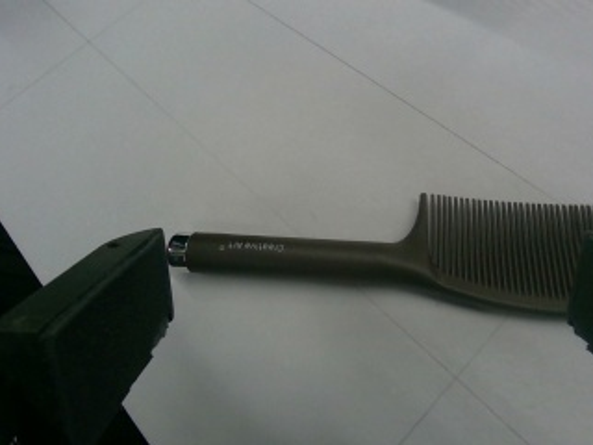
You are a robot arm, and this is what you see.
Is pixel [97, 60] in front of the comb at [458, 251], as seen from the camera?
no

